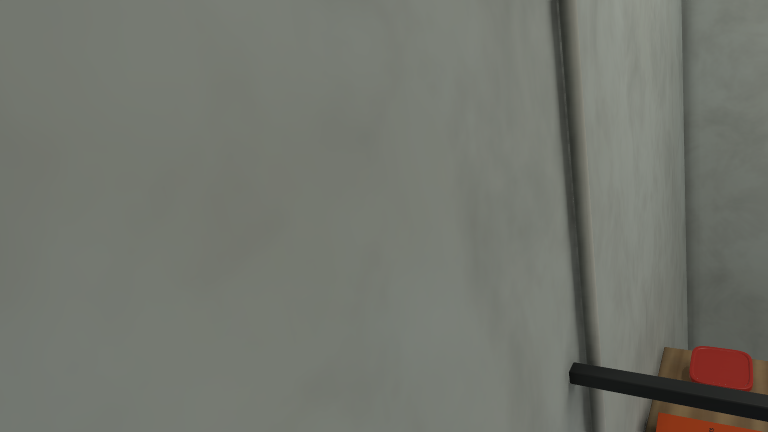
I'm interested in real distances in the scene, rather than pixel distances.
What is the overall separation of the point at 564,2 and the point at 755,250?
1537mm

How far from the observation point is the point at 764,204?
1.524m

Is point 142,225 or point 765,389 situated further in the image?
point 765,389

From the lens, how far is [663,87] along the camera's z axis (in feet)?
3.755

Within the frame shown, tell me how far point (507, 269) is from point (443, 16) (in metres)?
0.186

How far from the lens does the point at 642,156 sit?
35.42 inches

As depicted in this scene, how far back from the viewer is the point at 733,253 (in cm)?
161.0

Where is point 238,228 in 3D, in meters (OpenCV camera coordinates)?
(-0.050, 0.004, 0.172)

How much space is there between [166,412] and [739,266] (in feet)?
6.233

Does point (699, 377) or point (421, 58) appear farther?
point (699, 377)

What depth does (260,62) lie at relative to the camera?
0.589 ft

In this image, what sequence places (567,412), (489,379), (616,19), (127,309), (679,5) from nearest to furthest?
(127,309) → (489,379) → (567,412) → (616,19) → (679,5)

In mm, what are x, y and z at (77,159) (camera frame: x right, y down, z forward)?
(-80, -15, 130)

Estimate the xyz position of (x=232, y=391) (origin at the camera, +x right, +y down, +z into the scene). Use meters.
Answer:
(-0.052, 0.060, 0.170)

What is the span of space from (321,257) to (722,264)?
72.05 inches

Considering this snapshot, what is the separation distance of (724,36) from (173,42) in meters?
1.738

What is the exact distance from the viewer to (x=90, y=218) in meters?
0.133

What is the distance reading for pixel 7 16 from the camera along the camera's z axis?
0.117 meters

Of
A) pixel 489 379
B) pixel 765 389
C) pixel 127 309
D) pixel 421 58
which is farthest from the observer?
pixel 765 389

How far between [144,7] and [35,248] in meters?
0.073

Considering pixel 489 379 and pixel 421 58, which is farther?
pixel 489 379

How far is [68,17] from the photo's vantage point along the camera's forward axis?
0.420ft

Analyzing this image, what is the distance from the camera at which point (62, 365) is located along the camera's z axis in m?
0.127
